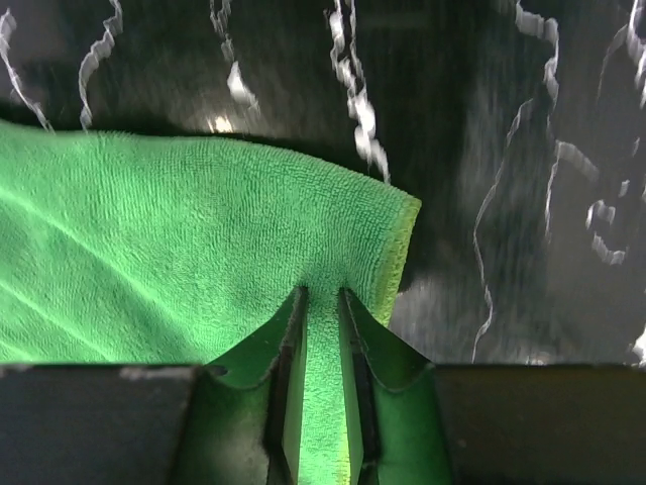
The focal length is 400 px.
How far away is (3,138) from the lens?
0.442 ft

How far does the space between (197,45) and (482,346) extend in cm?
14.8

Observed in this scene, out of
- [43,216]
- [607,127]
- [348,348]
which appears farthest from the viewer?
[43,216]

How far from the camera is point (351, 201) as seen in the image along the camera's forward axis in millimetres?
131

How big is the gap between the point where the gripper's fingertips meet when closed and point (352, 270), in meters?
0.018

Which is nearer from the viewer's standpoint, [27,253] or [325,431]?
[27,253]

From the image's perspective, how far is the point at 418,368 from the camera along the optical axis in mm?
77

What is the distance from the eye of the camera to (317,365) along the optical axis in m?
0.160

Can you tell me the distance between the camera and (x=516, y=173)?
127 mm

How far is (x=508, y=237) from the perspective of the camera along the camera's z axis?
0.446ft

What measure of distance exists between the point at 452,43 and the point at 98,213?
129 mm

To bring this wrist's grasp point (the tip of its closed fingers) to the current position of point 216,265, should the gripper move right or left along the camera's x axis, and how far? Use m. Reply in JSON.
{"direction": "left", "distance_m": 0.039}

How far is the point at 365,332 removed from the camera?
0.329 feet

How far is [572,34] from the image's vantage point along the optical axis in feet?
0.360

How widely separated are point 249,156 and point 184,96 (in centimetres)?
2.9

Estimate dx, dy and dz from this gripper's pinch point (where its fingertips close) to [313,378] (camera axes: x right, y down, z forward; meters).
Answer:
(-0.004, 0.035, 0.014)

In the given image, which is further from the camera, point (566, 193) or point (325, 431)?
point (325, 431)

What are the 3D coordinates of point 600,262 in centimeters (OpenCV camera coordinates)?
(9.5, 0.5, 13.6)

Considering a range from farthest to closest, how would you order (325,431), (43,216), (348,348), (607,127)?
(325,431), (43,216), (607,127), (348,348)

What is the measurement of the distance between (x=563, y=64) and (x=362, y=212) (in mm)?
72

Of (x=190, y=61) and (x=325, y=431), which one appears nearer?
(x=190, y=61)

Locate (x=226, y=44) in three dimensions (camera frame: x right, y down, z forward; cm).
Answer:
(-3.1, -6.2, 12.0)

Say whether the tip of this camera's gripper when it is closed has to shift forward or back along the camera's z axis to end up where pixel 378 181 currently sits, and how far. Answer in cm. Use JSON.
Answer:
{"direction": "back", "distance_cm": 1.9}

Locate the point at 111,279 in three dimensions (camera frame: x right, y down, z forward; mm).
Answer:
(-84, 13, 152)

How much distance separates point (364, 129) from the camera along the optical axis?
0.415 ft

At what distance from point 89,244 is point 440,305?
5.26 inches

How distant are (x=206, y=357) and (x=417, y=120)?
0.121 m
